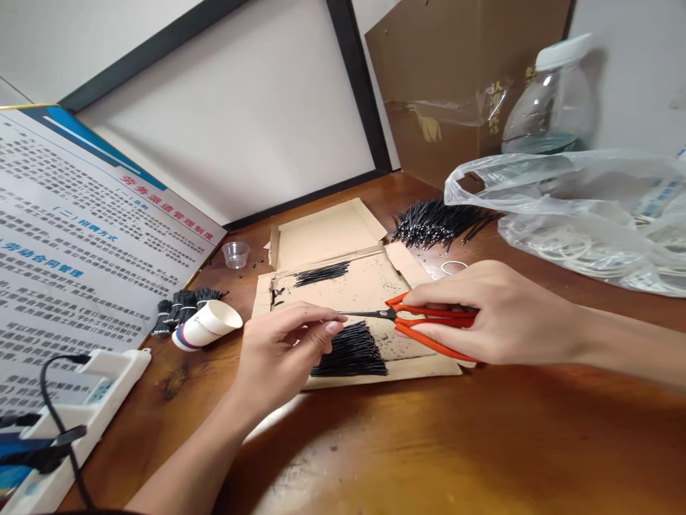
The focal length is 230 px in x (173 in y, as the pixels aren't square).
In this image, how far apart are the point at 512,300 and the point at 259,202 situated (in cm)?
65.9

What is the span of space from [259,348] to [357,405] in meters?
0.141

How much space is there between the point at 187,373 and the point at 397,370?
0.294 meters

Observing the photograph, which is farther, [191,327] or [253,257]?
[253,257]

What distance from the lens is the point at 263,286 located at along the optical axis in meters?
0.382

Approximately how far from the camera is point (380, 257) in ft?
1.267

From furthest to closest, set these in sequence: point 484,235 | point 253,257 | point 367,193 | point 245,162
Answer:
1. point 367,193
2. point 245,162
3. point 253,257
4. point 484,235

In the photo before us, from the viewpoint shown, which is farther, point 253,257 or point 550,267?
point 253,257

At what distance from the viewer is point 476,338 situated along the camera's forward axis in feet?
0.519

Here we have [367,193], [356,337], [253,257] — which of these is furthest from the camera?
[367,193]

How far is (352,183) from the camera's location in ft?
2.217

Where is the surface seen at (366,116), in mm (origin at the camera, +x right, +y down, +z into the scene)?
(49, -426, 555)

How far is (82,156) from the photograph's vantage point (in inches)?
14.91

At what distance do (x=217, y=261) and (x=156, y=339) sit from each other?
26.2cm

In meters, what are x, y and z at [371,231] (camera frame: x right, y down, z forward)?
(0.049, -0.063, 0.444)

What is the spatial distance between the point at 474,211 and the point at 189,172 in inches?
25.80

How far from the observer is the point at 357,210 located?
53.1 centimetres

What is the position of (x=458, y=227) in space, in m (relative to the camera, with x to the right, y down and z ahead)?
(0.171, -0.060, 0.393)

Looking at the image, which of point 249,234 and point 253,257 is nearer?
point 253,257

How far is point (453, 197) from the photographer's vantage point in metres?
0.303

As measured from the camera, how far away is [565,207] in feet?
0.861

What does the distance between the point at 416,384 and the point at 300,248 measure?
33.6cm

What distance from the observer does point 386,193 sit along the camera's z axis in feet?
2.294
